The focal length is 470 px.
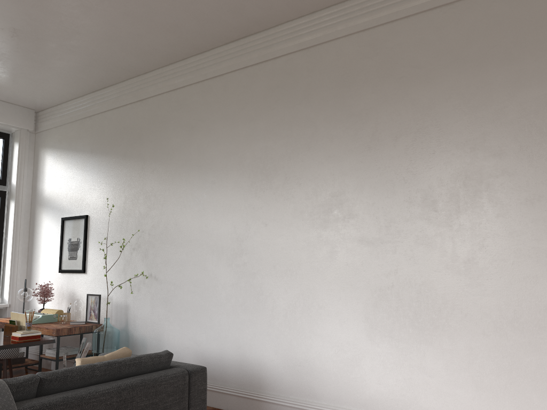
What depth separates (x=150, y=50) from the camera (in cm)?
557

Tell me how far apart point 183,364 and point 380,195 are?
2214 millimetres

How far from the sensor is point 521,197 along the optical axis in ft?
11.5

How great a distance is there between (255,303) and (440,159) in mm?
2276

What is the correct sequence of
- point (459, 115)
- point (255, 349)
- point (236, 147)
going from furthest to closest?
point (236, 147)
point (255, 349)
point (459, 115)

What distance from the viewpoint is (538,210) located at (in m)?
3.43

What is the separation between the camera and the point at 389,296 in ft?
13.2

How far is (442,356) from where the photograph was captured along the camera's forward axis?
12.2 ft

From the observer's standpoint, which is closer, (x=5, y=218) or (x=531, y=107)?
(x=531, y=107)

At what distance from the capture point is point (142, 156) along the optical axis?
6.11 m

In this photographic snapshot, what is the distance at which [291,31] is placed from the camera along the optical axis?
15.9 feet

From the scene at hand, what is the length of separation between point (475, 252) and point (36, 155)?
6888 mm

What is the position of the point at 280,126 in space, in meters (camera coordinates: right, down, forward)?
(0.07, -0.92, 4.86)

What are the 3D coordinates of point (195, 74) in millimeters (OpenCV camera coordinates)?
(-932, -1678, 5639)

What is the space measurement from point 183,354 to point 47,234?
11.1 ft

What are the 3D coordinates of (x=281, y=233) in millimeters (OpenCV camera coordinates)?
(83, 177, 4723)

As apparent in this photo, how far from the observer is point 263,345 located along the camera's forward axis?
473cm

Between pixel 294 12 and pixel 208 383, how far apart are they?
3.96 m

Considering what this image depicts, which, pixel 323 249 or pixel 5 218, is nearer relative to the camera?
pixel 323 249

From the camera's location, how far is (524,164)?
351 centimetres

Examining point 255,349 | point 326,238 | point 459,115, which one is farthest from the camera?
point 255,349

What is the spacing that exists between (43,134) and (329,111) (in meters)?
5.28

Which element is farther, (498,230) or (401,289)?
(401,289)
